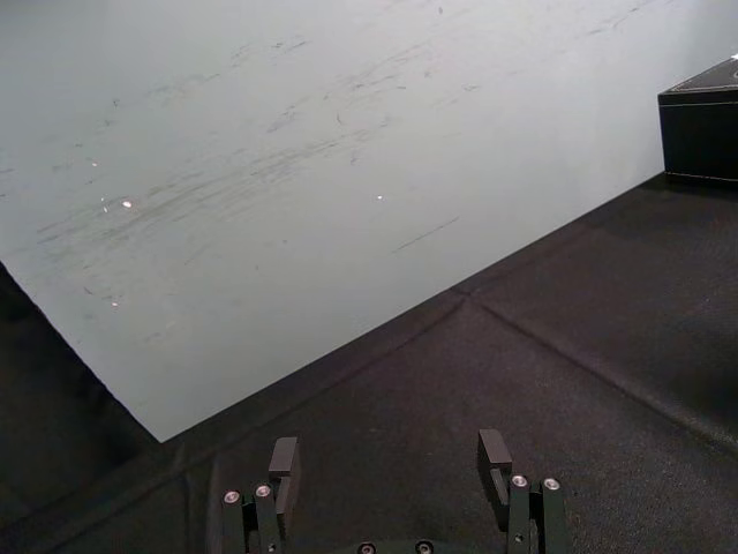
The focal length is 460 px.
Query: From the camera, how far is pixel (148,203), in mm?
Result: approx. 610 millimeters
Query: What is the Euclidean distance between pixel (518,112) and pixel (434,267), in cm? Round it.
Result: approx. 26 centimeters
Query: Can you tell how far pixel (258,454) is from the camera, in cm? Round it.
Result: approx. 45 centimeters
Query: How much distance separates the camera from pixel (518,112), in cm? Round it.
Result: approx. 68 centimeters
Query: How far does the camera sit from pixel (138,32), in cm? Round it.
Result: approx. 57 centimeters
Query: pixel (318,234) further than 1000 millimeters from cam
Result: nope
